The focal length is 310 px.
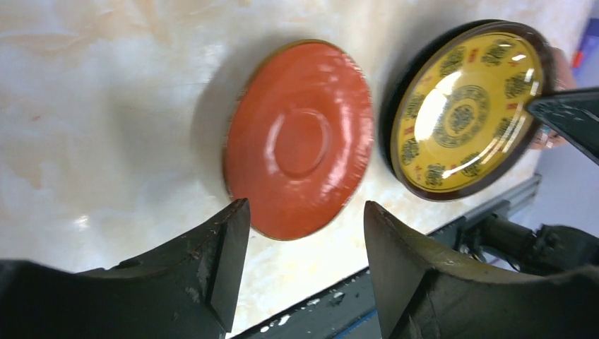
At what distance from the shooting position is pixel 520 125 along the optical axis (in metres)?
0.273

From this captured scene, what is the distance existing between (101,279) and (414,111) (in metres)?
0.234

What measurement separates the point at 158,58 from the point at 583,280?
15.1 centimetres

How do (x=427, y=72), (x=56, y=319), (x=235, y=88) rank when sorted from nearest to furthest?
(x=56, y=319) < (x=235, y=88) < (x=427, y=72)

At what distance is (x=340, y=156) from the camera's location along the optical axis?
0.210 metres

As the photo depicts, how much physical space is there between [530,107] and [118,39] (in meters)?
0.305

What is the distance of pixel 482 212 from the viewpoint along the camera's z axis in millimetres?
483

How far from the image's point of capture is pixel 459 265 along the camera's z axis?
0.241 feet

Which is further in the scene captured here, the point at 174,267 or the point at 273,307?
the point at 273,307

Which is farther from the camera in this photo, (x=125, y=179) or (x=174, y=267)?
(x=125, y=179)

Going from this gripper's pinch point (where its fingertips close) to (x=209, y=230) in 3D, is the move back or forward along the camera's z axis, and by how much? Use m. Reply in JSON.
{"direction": "back", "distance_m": 0.048}

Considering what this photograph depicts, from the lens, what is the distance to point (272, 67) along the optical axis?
154mm

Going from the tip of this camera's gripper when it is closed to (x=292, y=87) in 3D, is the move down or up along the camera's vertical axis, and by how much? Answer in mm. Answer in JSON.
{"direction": "up", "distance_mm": 64}

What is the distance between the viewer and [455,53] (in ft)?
0.721

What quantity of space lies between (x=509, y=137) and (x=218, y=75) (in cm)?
26.4

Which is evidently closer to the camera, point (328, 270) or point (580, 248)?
point (328, 270)

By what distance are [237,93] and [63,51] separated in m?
0.074

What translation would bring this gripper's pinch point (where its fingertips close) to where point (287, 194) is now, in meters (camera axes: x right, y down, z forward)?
(-0.011, -0.004, 0.040)

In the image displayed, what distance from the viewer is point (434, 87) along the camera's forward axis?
0.236 m

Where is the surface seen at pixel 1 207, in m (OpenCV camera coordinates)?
(-0.115, 0.015, 0.115)

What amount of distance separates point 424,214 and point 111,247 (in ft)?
1.040

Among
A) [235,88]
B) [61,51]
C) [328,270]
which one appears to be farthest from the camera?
[328,270]

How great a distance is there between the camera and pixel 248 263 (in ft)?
0.672

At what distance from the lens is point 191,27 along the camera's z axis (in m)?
0.138

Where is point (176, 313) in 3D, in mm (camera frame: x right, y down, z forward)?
(-28, 32, 66)

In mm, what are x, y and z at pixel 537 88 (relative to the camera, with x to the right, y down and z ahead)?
(197, -68, 255)

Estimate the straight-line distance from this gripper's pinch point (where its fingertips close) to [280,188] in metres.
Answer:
0.039
